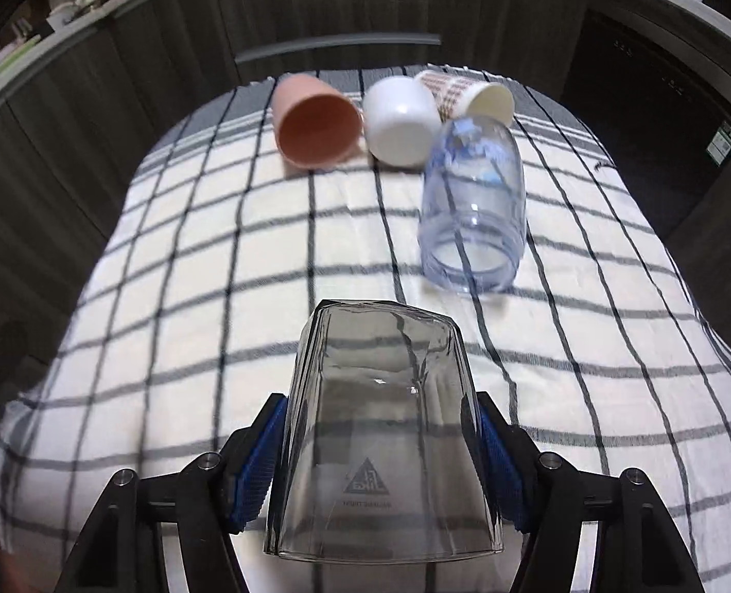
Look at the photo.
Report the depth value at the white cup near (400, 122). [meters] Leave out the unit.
0.219
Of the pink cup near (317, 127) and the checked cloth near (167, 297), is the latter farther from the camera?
Nope
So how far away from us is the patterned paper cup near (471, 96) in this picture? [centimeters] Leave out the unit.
22.3
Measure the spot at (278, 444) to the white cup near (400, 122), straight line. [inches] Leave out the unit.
9.1
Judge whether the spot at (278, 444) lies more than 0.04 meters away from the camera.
Yep
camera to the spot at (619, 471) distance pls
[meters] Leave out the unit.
0.128
